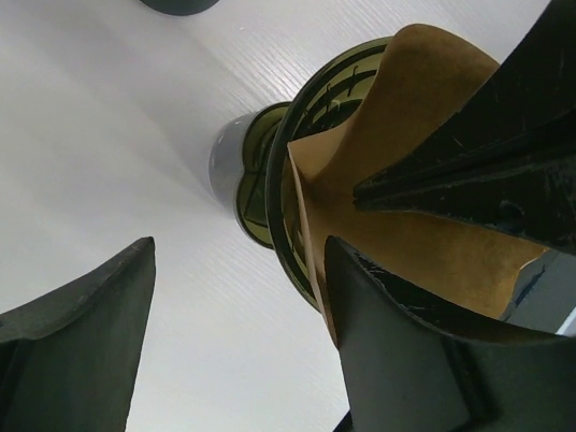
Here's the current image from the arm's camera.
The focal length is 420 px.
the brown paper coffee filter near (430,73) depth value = 0.15 m.
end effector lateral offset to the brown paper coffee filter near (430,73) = Right 0.07 m.
